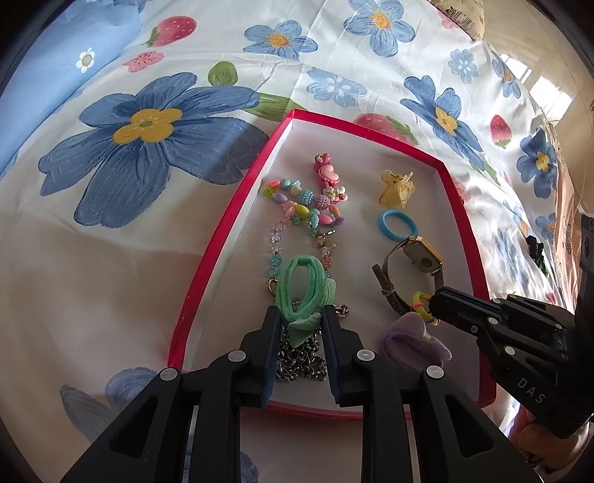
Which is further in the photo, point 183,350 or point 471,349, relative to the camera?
point 471,349

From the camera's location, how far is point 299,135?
24.6cm

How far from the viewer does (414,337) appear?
0.13m

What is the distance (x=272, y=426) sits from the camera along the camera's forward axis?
101 mm

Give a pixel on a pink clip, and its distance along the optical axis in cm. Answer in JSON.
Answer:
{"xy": [327, 172], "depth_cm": 20.5}

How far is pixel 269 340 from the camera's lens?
0.300 ft

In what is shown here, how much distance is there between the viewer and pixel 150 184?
0.500 ft

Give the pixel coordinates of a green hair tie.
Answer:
[300,282]

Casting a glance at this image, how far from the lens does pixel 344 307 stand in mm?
150

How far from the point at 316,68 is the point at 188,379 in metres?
0.45

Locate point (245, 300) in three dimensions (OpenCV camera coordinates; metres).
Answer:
(-0.034, 0.028, 0.138)

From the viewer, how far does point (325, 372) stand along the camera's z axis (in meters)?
0.12

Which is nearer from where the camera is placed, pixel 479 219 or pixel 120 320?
pixel 120 320

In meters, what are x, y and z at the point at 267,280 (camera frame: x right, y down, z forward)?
(-0.022, 0.017, 0.148)

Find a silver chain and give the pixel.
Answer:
[300,360]

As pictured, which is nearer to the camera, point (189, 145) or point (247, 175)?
point (247, 175)

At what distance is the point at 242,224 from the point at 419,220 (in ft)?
0.57

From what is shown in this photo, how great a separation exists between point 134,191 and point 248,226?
0.339ft

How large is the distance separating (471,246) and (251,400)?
0.22 m

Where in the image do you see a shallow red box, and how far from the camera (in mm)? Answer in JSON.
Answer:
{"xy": [230, 230], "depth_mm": 148}

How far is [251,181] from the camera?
0.544ft
